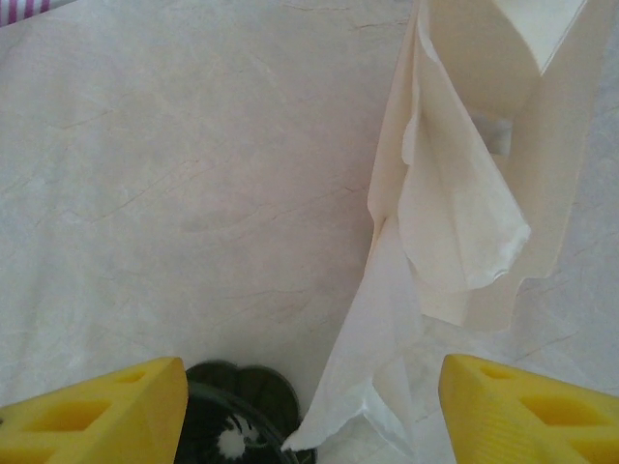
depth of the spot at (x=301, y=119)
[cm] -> 24.1
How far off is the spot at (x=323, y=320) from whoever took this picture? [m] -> 0.224
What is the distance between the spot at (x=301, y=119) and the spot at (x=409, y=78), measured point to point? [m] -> 0.121
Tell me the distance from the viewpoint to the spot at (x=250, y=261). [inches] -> 9.1
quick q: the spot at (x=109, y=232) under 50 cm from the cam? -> Yes
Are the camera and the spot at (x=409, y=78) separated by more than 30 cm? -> No
